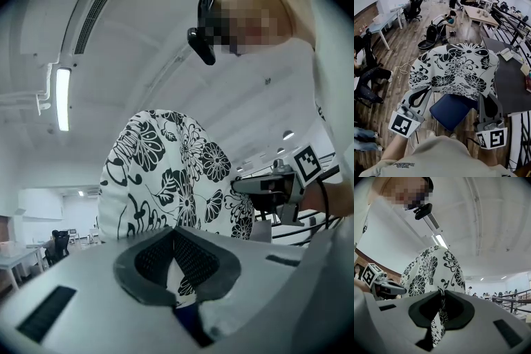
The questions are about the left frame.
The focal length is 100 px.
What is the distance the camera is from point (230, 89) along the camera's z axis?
9.696ft

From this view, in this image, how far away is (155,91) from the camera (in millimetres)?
2566

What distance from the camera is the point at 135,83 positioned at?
2094 mm

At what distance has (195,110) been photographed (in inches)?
151.32

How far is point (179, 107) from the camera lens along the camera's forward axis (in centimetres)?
343.0
